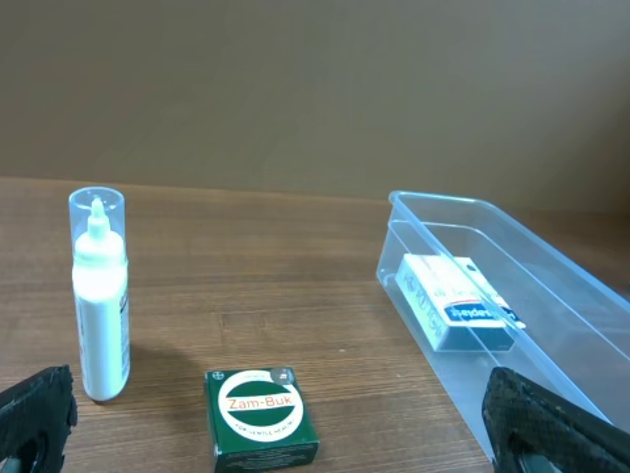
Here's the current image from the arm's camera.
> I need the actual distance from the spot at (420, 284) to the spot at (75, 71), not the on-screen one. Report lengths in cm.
I get 45.2 centimeters.
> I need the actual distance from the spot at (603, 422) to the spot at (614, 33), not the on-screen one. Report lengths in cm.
I get 80.2 centimeters.
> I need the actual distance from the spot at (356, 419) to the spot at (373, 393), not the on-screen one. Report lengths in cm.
I get 3.2 centimeters.
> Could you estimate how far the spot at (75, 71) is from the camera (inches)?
Somewhere near 18.8 inches.
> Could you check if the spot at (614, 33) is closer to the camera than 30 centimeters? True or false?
False.
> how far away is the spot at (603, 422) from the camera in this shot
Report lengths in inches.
That's 2.8 inches.
